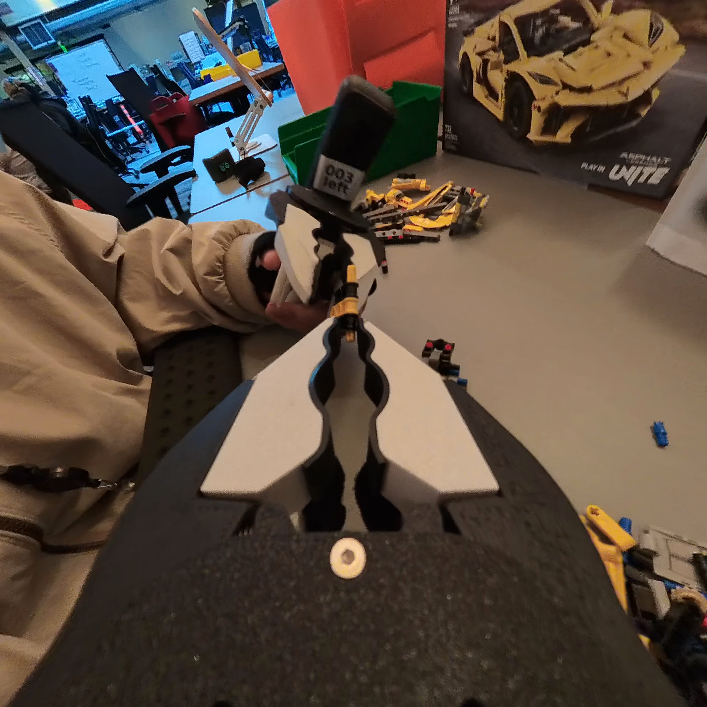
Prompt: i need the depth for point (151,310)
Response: 348 millimetres

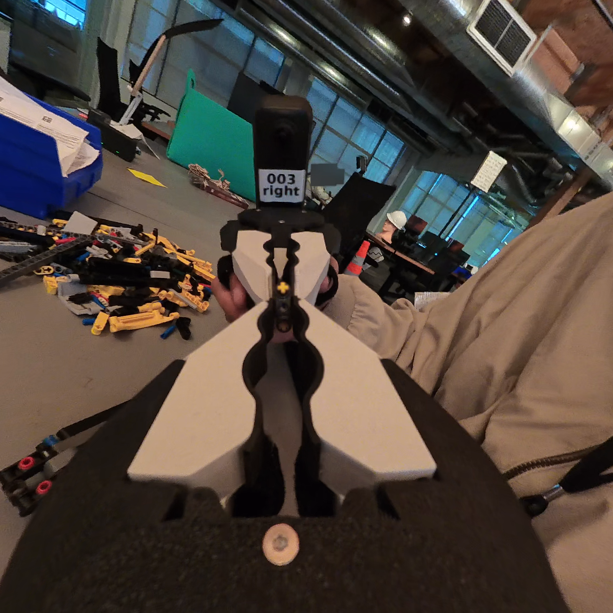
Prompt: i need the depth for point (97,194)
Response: 544 millimetres

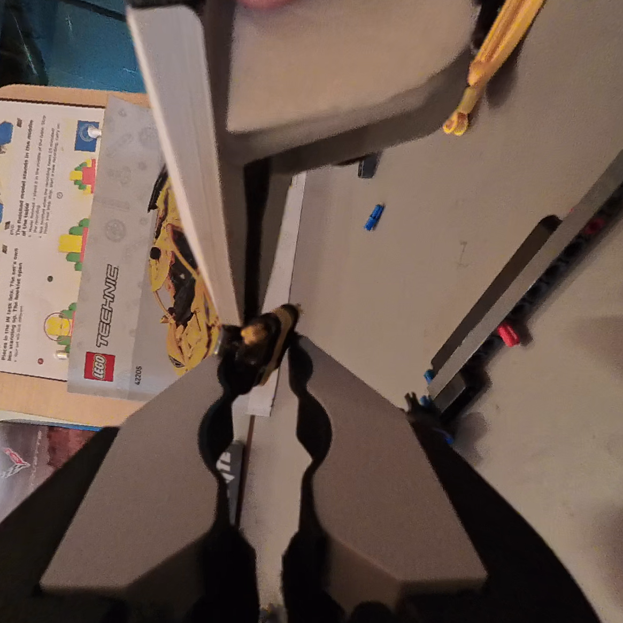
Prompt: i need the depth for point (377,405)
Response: 101 millimetres

